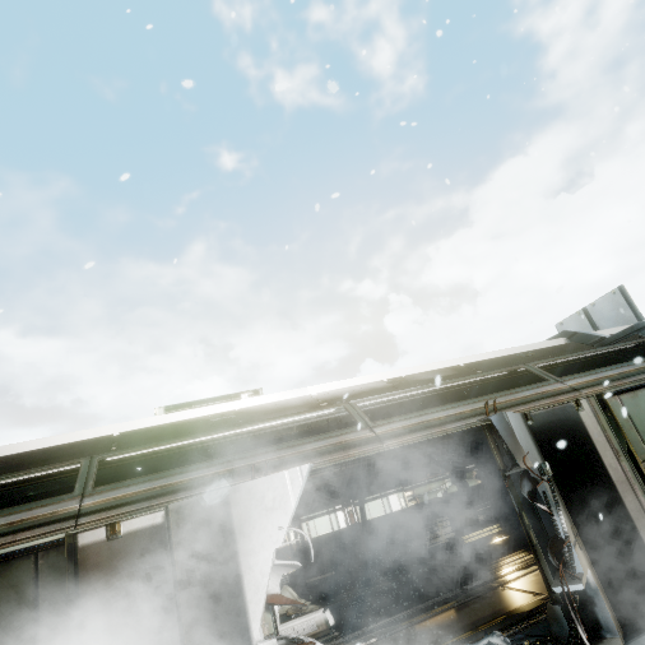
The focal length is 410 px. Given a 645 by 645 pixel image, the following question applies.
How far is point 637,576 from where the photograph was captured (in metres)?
5.13

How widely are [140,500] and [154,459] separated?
15.7ft

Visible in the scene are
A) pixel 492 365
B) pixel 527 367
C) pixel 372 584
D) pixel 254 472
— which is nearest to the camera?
pixel 254 472

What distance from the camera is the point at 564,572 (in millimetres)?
4503

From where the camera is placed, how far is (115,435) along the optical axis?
7.11m

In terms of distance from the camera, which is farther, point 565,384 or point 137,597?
point 565,384

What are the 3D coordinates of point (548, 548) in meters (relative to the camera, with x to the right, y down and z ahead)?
(2.62, 2.66, 4.63)

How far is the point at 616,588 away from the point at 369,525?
8326mm

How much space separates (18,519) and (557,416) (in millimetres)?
6926

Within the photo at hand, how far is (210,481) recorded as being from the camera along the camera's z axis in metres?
4.70

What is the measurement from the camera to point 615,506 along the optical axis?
551cm

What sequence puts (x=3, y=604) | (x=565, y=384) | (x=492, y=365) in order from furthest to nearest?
(x=492, y=365) > (x=565, y=384) > (x=3, y=604)

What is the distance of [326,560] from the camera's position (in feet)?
38.3

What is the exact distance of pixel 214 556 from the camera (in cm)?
376

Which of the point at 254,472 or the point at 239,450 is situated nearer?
the point at 254,472

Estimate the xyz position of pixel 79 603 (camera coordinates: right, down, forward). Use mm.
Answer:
(-2314, 2707, 3772)

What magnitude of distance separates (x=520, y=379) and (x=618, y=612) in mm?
7962

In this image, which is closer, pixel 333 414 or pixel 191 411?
pixel 333 414

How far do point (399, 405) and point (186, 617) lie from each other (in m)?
7.98

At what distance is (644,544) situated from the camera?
5.36 metres

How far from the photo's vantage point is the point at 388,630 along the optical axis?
8102mm

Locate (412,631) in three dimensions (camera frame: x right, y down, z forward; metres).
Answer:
(1.77, 6.17, 7.80)

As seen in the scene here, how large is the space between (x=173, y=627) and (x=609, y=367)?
7.83m
